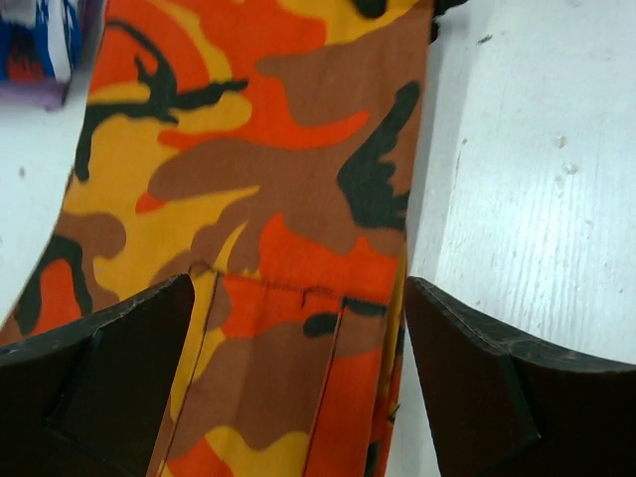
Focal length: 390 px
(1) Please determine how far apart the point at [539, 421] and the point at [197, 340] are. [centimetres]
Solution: 17 centimetres
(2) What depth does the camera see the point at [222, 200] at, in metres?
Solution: 0.22 metres
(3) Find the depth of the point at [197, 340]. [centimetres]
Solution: 21 centimetres
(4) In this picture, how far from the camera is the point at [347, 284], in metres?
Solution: 0.19 metres
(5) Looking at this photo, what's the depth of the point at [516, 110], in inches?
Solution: 8 inches
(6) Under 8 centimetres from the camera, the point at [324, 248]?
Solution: no
